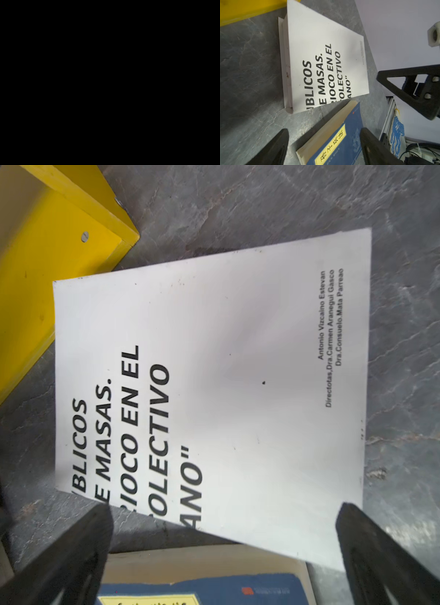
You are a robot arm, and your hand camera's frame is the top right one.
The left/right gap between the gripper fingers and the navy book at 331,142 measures 2.0 cm right.
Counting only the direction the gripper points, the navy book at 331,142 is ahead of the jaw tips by 5.2 cm.
